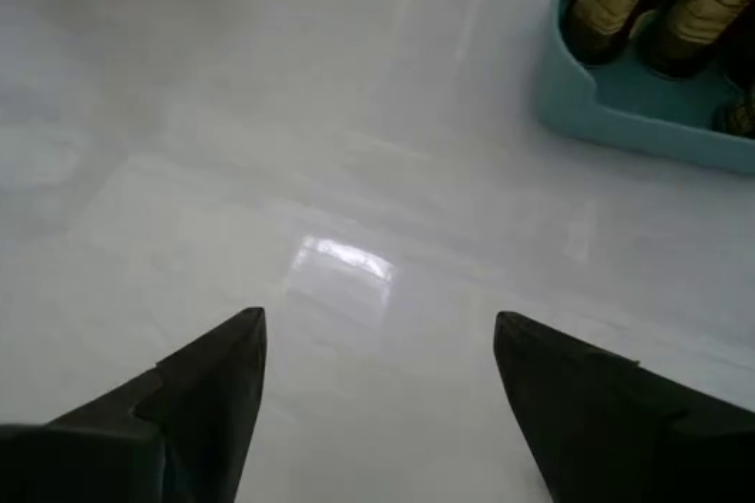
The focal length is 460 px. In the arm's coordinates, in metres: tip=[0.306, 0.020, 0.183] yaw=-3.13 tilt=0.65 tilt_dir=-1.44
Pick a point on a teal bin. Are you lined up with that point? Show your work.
Teal bin: at (604, 109)
Going straight down, the gripper lands at: (385, 361)
Gap right in the image ≈ 0.130 m
Gap up in the image ≈ 0.139 m
Image right, in the arm's axes = (cos(yaw), sin(yaw)) = (cos(-3.13), sin(-3.13)) = (-1.000, -0.012)
Image up, in the arm's axes = (-sin(yaw), cos(yaw)) = (0.012, -1.000)
Move = gap right × image right + gap up × image up = 0.130 × (-1.000, -0.012) + 0.139 × (0.012, -1.000) = (-0.128, -0.141) m
New position = tip + move = (0.306, 0.020) + (-0.128, -0.141) = (0.178, -0.121) m
Length of the move = √((-0.128)² + (-0.141)²) = 0.190 m
Lined up (within 0.02 m)? 0.190 ≥ 0.02, so no
